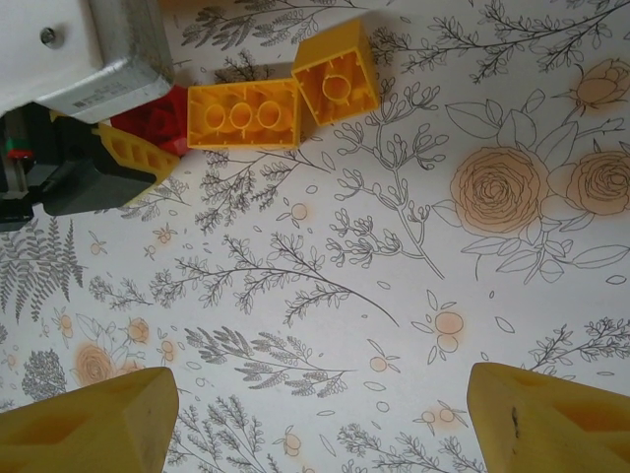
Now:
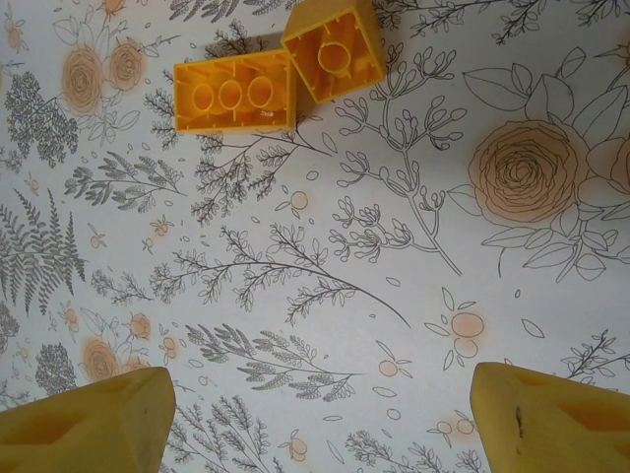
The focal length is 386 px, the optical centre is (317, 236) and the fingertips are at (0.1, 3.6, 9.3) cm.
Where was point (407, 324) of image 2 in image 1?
[395, 323]
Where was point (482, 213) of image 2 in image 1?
[462, 224]
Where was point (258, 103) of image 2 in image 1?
[266, 124]
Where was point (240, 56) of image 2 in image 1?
[252, 82]
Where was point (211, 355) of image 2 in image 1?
[209, 356]
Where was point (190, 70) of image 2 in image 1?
[203, 92]
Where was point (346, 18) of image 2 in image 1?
[349, 55]
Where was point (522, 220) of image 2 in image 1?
[495, 230]
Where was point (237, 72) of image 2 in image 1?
[247, 96]
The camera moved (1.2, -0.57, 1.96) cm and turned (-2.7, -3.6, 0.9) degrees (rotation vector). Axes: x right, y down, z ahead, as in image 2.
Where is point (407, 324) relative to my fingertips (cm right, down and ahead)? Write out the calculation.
In image 1: (395, 323)
Lens distortion: small
Without the rotation = (395, 323) rotated by (2.7, 3.6, -0.9) degrees = (421, 304)
Parallax in y = 304 − 324 = -20 px
Pixels from centre = 304 − 236 = 68 px
Depth = (focal length × move down − pixels from centre × move ahead) / parallax = (386 × (-0.57) − 68 × 1.96) / (-20) = (-220.02 − 133.28) / (-20) = -353.3 / (-20) = 17.7 cm
Right of the camera = (x − centre x) × depth / focal length = (407 − 317) × 17.7 / 386 = 4.1 cm
Down from the camera = (y − centre y) × depth / focal length = (324 − 236) × 17.7 / 386 = 4.0 cm
From the fingertips = (right, down, depth) − fingertips = (4.1, 4.0, 17.7) − (0.1, 3.6, 9.3) = (4.0, 0.4, 8.4) cm
Is that point where the fingertips would close? no
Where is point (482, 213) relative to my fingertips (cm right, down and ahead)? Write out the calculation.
In image 1: (462, 224)
Lens distortion: small
Without the rotation = (462, 224) rotated by (2.7, 3.6, -0.9) degrees = (490, 203)
Parallax in y = 203 − 213 = -10 px
Pixels from centre = 203 − 236 = -33 px
Depth = (focal length × move down − pixels from centre × move ahead) / parallax = (386 × (-0.57) − (-33) × 1.96) / (-10) = (-220.02 − (-64.68)) / (-10) = -155.34 / (-10) = 15.5 cm
Right of the camera = (x − centre x) × depth / focal length = (482 − 317) × 15.5 / 386 = 6.6 cm
Down from the camera = (y − centre y) × depth / focal length = (213 − 236) × 15.5 / 386 = -0.9 cm
From the fingertips = (right, down, depth) − fingertips = (6.6, -0.9, 15.5) − (0.1, 3.6, 9.3) = (6.5, -4.5, 6.2) cm
Is that point where the fingertips would close? no
